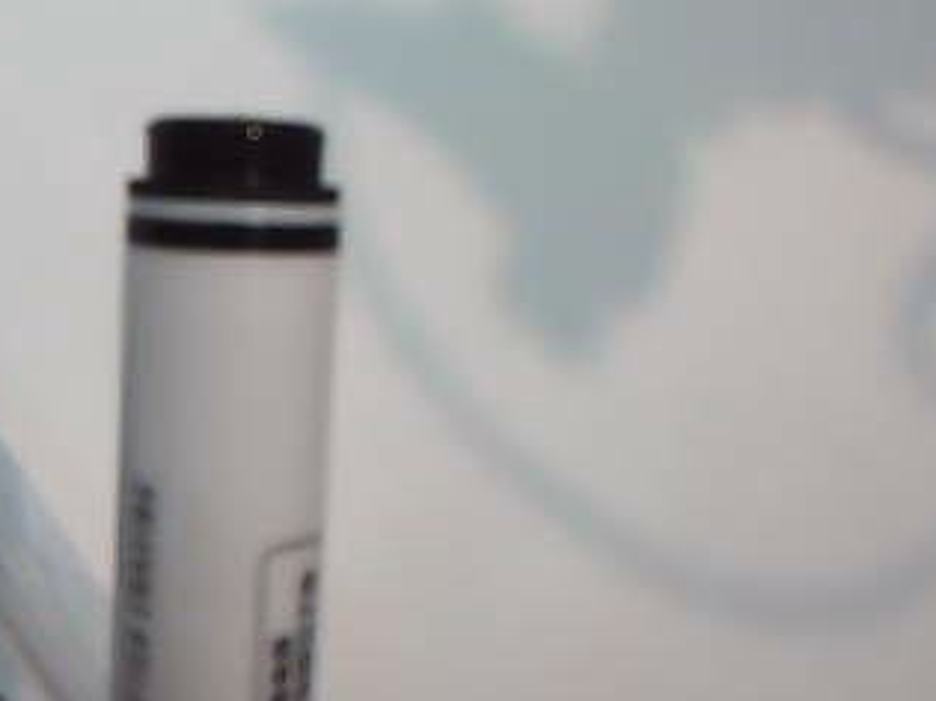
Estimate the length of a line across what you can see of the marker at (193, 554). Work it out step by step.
Actual span ≈ 1.3 cm
Edge pixels: (120, 551), (316, 561)
Span in pixels = √((316 - 120)² + (561 - 551)²) = 196 px
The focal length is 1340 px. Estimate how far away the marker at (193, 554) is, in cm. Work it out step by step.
Depth = focal length · actual span / span in pixels = 1340 · 1.3 / 196 = 8.9 cm
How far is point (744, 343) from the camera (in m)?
0.274
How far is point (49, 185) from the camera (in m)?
0.226
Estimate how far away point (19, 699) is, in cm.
19.0
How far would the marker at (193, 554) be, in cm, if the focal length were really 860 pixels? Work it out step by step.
Depth = focal length · actual span / span in pixels = 860 · 1.3 / 196 = 5.7 cm
